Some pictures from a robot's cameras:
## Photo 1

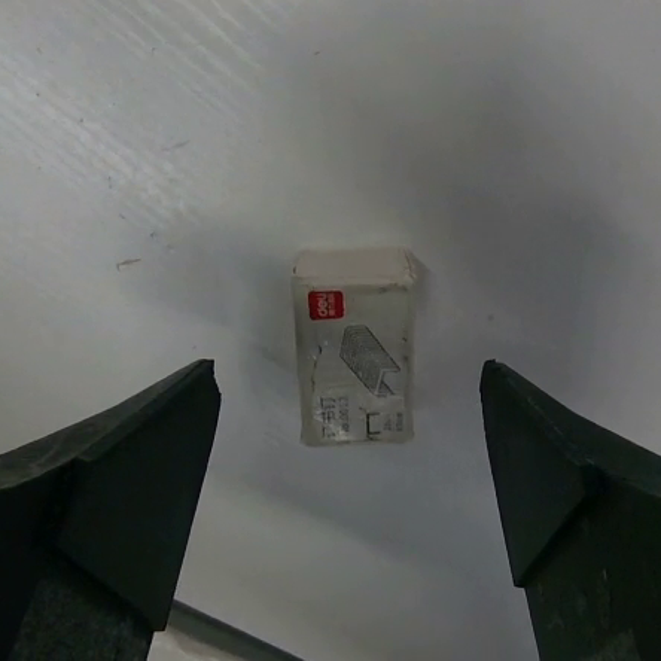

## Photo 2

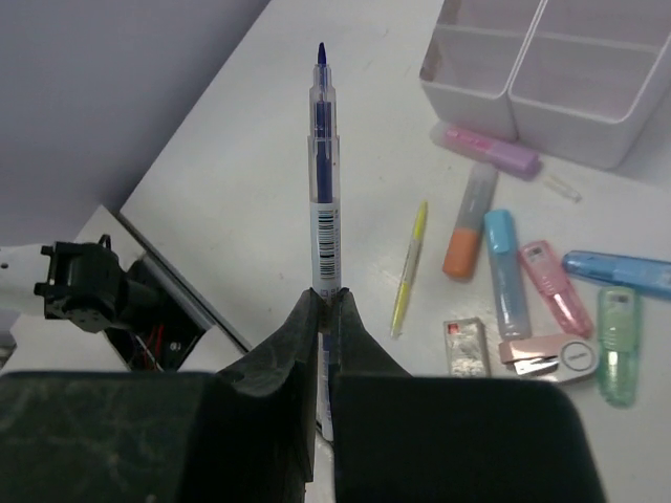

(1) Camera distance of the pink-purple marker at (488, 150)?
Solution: 0.397 metres
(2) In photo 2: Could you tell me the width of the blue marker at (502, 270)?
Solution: 0.024 metres
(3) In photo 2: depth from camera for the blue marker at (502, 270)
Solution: 0.350 metres
